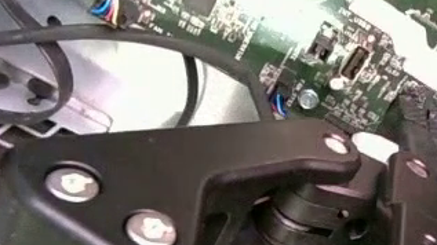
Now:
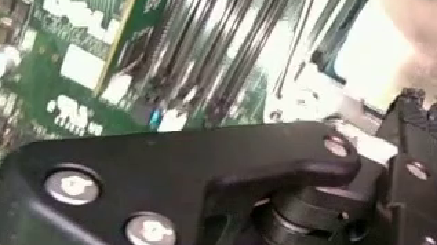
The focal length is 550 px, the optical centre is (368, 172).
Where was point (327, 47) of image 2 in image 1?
out of view
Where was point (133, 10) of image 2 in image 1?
out of view
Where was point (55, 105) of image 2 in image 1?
out of view
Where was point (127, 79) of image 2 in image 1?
out of view
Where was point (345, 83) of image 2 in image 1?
out of view
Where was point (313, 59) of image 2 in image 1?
out of view
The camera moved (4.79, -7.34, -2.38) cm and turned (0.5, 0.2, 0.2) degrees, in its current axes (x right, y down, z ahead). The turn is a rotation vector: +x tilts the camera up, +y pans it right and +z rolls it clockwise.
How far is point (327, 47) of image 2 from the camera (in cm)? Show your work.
Match in image 1: out of view, so can't triangulate
Estimated depth ≈ 18.1 cm
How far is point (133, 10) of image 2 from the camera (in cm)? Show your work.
Match in image 1: out of view, so can't triangulate
Estimated depth ≈ 14.9 cm
